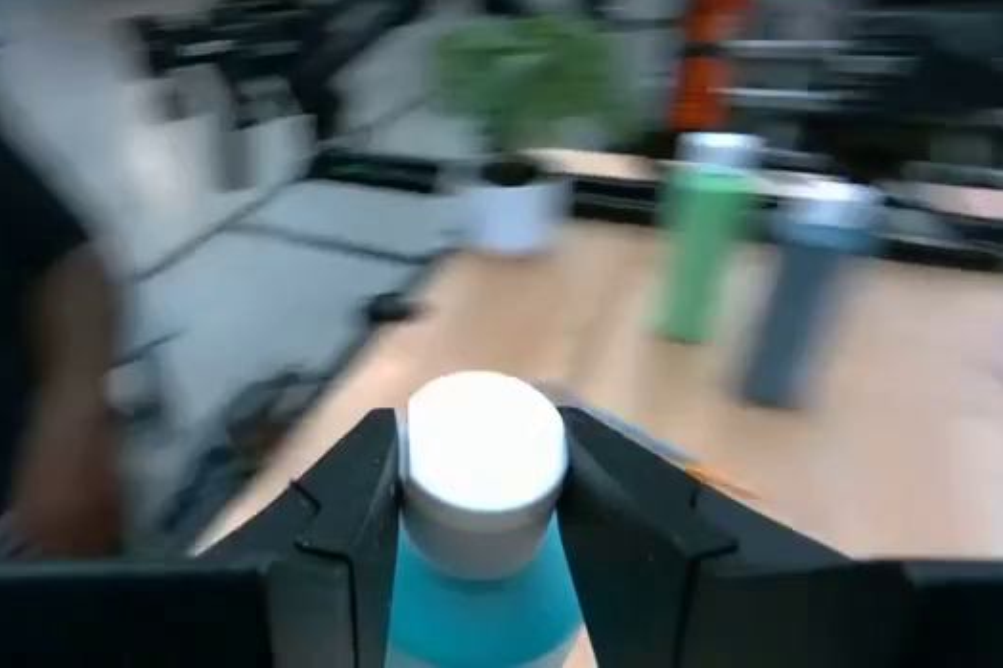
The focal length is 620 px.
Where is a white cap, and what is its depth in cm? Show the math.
Location: (483, 437)
Opposite edges: (483, 372), (483, 577)
Size in the image = 577 - 372 = 205 px
Actual size ≈ 3.2 cm
Distance from the camera = focal length * actual size / size in the image = 620 * 3.2 / 205 = 9.7 cm
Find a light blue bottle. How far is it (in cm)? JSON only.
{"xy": [483, 594], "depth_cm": 10.1}
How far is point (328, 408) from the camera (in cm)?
48.7
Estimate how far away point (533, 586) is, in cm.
10.3
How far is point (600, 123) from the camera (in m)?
0.549
